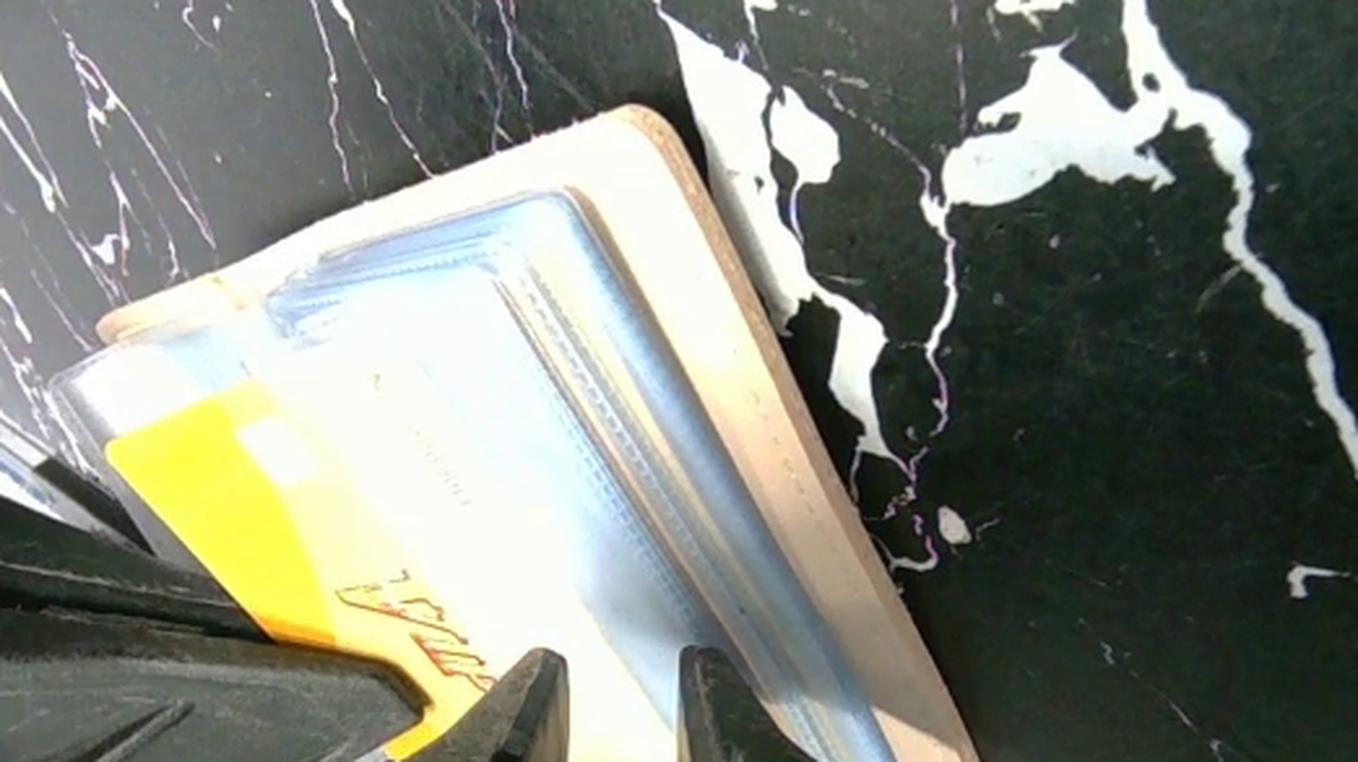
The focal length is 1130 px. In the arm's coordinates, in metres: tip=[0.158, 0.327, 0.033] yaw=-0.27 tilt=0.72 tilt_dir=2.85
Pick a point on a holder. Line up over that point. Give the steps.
Holder: pixel (794, 552)
Going straight down, the gripper lands at: (647, 641)
Error right in the image ≈ 0.016 m
Error up in the image ≈ 0.023 m
Image right, in the arm's axes = (cos(yaw), sin(yaw)) = (cos(-0.27), sin(-0.27)) = (0.964, -0.267)
Image up, in the arm's axes = (-sin(yaw), cos(yaw)) = (0.267, 0.964)
Move = error right × image right + error up × image up = 0.016 × (0.964, -0.267) + 0.023 × (0.267, 0.964) = (0.022, 0.018) m
Goal = tip + move = (0.158, 0.327) + (0.022, 0.018) = (0.180, 0.345) m
Distance to move = √(0.022² + 0.018²) = 0.028 m
Already lined up (within 0.02 m)? 0.028 ≥ 0.02, so no
